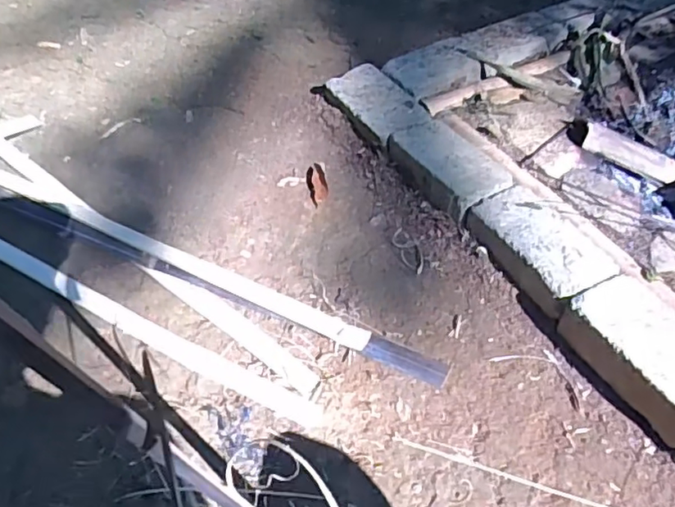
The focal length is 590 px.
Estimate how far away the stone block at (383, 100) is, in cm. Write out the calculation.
Opposite edges: (323, 84), (431, 119)
True size ≈ 21.2 cm
Apparent size = √((431 - 323)² + (119 - 84)²) = 114 px
Distance from the camera = focal length × true size / apparent size = 590 × 21.2 / 114 = 109.7 cm
